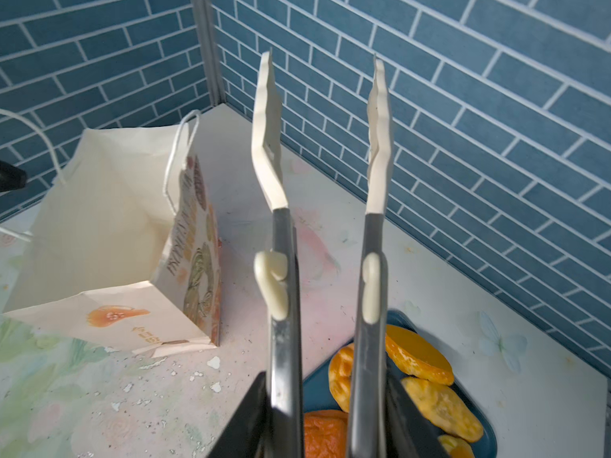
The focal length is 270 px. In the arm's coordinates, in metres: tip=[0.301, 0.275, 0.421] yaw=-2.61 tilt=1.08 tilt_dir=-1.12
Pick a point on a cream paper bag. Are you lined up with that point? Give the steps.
Cream paper bag: at (98, 262)
Going straight down, the gripper lands at: (277, 420)
Error right in the image: about -0.244 m
Error up in the image: about 0.152 m
Image right, in the arm's axes = (cos(yaw), sin(yaw)) = (cos(-2.61), sin(-2.61)) = (-0.862, -0.507)
Image up, in the arm's axes = (-sin(yaw), cos(yaw)) = (0.507, -0.862)
Move = error right * image right + error up * image up = -0.244 * (-0.862, -0.507) + 0.152 * (0.507, -0.862) = (0.287, -0.007) m
Goal = tip + move = (0.301, 0.275) + (0.287, -0.007) = (0.588, 0.268) m
Distance to move = sqrt(0.287^2 + (-0.007)^2) = 0.287 m
Lined up (within 0.02 m)? 0.287 >= 0.02, so no
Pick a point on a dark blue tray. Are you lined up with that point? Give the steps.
Dark blue tray: at (319, 400)
Going straight down, the gripper lands at: (277, 420)
Error right in the image: about 0.066 m
Error up in the image: about 0.025 m
Image right, in the arm's axes = (cos(yaw), sin(yaw)) = (cos(-2.61), sin(-2.61)) = (-0.862, -0.507)
Image up, in the arm's axes = (-sin(yaw), cos(yaw)) = (0.507, -0.862)
Move = error right * image right + error up * image up = 0.066 * (-0.862, -0.507) + 0.025 * (0.507, -0.862) = (-0.044, -0.055) m
Goal = tip + move = (0.301, 0.275) + (-0.044, -0.055) = (0.257, 0.220) m
Distance to move = sqrt((-0.044)^2 + (-0.055)^2) = 0.070 m
Lined up (within 0.02 m)? 0.070 >= 0.02, so no
